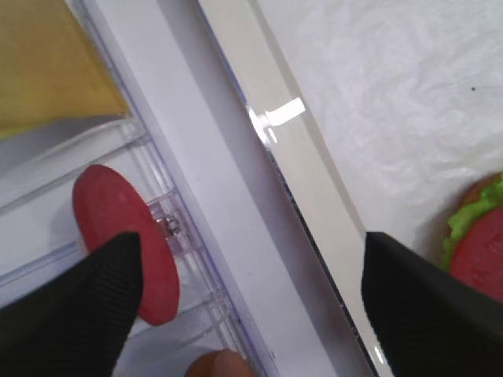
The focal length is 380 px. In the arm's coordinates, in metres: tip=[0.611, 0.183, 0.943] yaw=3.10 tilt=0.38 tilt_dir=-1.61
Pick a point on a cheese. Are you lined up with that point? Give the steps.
Cheese: pixel (47, 71)
Going straight down, the gripper lands at: (252, 217)
Offset right in the picture ≈ -0.100 m
Offset up in the picture ≈ 0.078 m
Picture right, in the arm's axes = (cos(yaw), sin(yaw)) = (cos(3.10), sin(3.10)) = (-0.999, 0.042)
Picture up, in the arm's axes = (-sin(yaw), cos(yaw)) = (-0.042, -0.999)
Move = offset right × picture right + offset up × picture up = -0.100 × (-0.999, 0.042) + 0.078 × (-0.042, -0.999) = (0.097, -0.082) m
New position = tip + move = (0.611, 0.183) + (0.097, -0.082) = (0.708, 0.101) m
Length of the move = √(0.097² + (-0.082)²) = 0.127 m
Lined up (within 0.02 m)? 0.127 ≥ 0.02, so no
